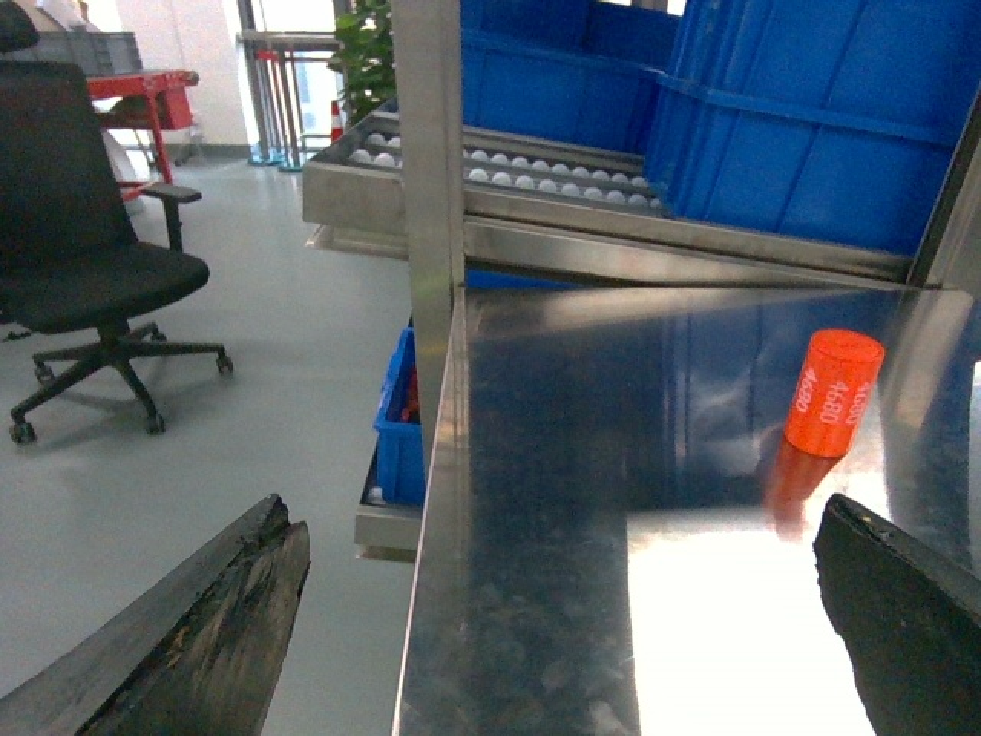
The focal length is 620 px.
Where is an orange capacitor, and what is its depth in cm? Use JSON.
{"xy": [843, 361], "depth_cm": 41.4}
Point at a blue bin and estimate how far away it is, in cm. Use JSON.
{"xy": [400, 437], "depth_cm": 97.6}
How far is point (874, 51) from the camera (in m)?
0.700
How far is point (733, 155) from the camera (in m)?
0.767
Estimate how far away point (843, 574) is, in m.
0.092
